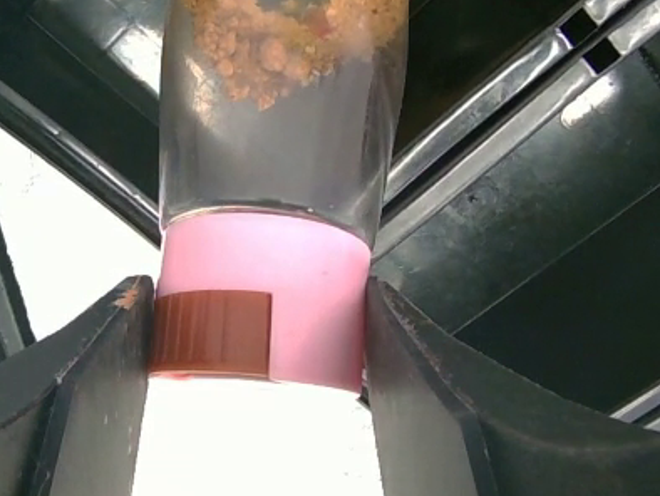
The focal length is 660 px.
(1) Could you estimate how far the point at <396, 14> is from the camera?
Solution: The point at <396, 14> sits about 14.4cm away.
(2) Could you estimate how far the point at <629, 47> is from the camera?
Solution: The point at <629, 47> sits about 16.2cm away.
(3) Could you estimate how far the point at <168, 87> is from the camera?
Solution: The point at <168, 87> sits about 13.9cm away.
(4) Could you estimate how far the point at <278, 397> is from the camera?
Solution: The point at <278, 397> sits about 13.2cm away.
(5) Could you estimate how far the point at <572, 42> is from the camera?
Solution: The point at <572, 42> sits about 16.2cm away.
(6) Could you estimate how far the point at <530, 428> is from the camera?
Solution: The point at <530, 428> sits about 7.2cm away.
